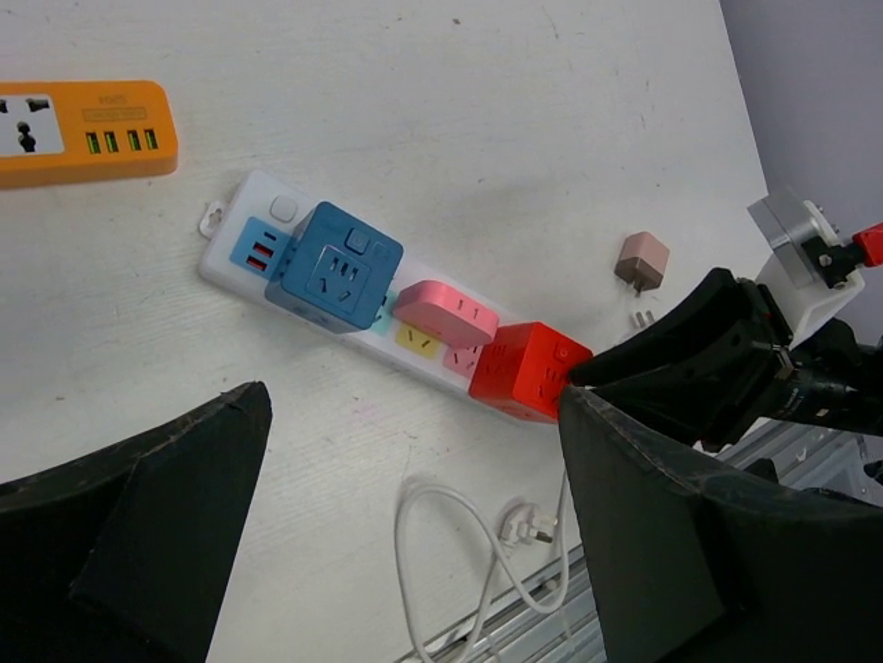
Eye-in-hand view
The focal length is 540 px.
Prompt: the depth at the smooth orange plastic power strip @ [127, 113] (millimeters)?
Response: 324 mm

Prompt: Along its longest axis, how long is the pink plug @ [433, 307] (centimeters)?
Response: 6.9 cm

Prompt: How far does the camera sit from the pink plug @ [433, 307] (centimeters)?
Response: 35.3 cm

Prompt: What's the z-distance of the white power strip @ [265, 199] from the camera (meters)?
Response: 0.360 m

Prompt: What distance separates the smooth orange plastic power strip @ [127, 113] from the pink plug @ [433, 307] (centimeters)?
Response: 22.0 cm

